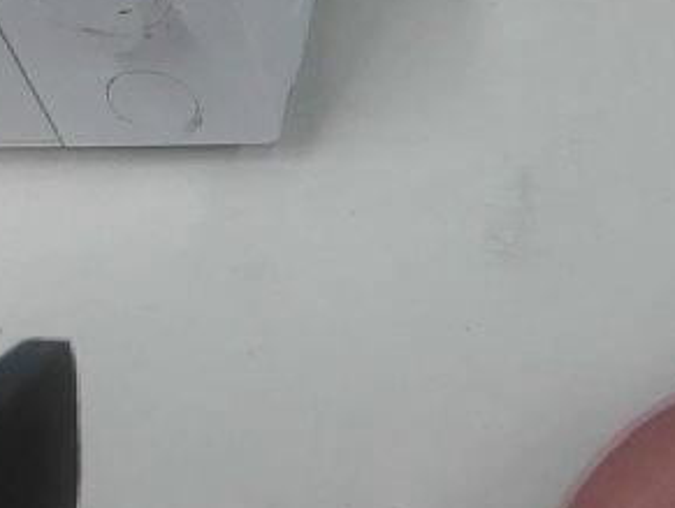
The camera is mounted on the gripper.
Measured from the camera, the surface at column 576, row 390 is 39.5 cm away.
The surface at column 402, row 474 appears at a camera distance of 39.4 cm.
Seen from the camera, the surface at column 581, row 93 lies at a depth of 46.0 cm.
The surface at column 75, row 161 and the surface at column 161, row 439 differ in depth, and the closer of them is the surface at column 161, row 439.
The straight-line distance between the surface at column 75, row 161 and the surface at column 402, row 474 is 20.3 cm.
